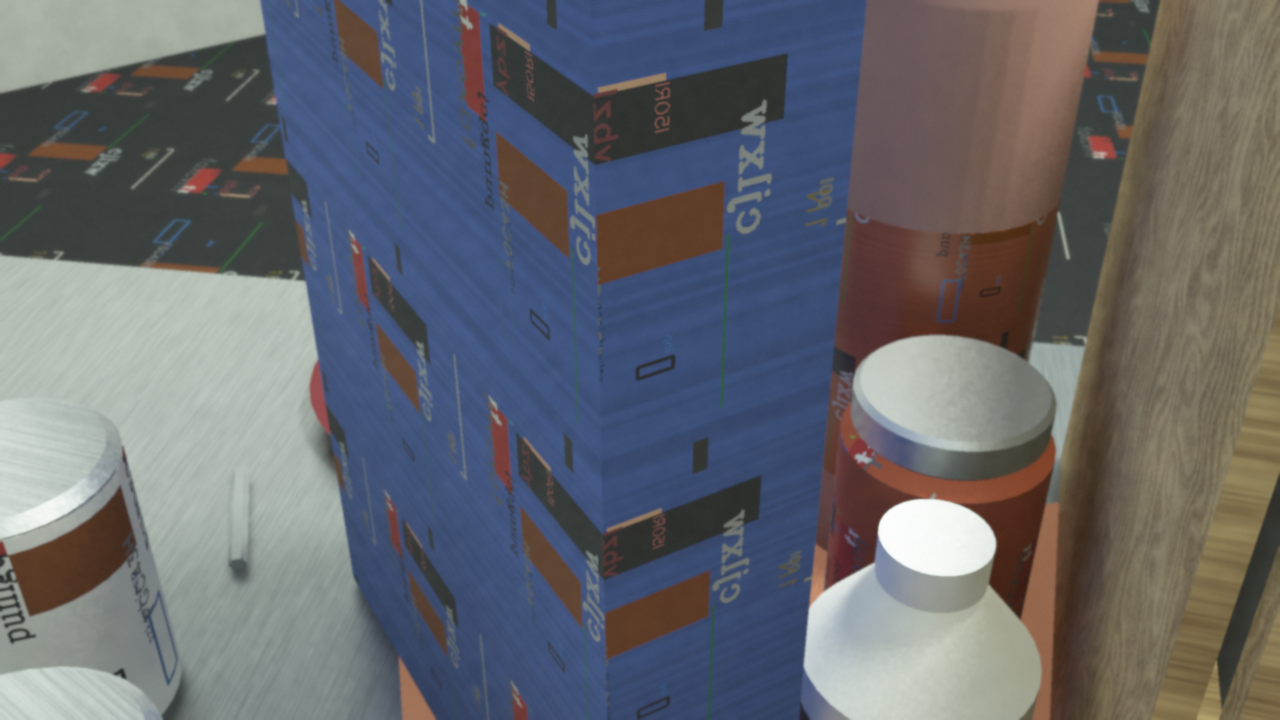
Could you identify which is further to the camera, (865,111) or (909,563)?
(865,111)

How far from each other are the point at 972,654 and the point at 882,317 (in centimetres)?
15.8

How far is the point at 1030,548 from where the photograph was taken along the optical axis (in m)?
0.438

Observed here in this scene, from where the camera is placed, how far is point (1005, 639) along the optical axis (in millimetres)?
355

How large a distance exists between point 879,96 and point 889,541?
0.161 metres

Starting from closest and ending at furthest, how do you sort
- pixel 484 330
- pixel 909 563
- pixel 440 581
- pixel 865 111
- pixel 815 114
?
1. pixel 815 114
2. pixel 484 330
3. pixel 909 563
4. pixel 440 581
5. pixel 865 111

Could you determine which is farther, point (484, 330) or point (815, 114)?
point (484, 330)

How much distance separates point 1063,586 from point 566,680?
0.245m

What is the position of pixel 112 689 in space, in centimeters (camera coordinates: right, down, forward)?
(-13.6, 8.5, 34.4)

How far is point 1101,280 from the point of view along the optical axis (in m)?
0.540

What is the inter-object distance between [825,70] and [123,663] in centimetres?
32.8

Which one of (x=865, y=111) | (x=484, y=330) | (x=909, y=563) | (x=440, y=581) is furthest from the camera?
(x=865, y=111)

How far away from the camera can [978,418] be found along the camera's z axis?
414 millimetres

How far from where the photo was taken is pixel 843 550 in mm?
451

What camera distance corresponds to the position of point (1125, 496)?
1.216 ft

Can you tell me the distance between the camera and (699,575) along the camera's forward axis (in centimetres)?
30.1

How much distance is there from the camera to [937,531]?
1.151ft

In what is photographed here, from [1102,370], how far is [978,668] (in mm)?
174

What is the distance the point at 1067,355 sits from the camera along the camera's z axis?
2.209ft

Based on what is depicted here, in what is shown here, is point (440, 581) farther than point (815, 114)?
Yes

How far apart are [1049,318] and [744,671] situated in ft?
5.445

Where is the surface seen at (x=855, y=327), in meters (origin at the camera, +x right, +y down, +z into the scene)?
(0.078, -0.012, 0.486)

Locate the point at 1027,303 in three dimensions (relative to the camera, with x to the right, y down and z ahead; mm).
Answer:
(140, -20, 481)
